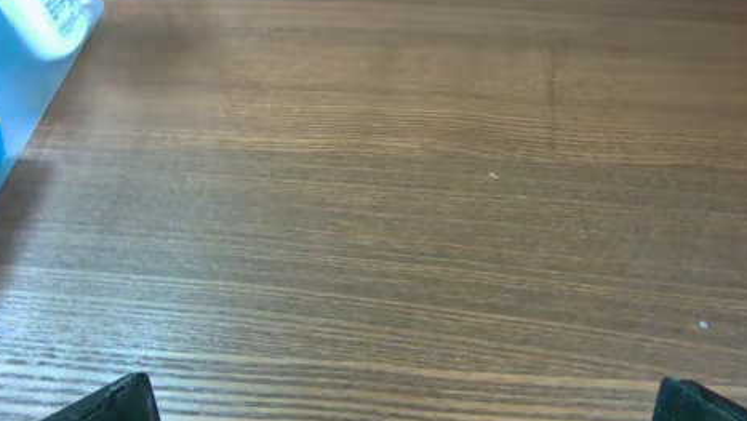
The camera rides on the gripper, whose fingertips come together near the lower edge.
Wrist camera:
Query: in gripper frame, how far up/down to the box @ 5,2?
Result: 6.0 centimetres up.
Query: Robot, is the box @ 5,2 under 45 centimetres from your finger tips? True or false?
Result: True.
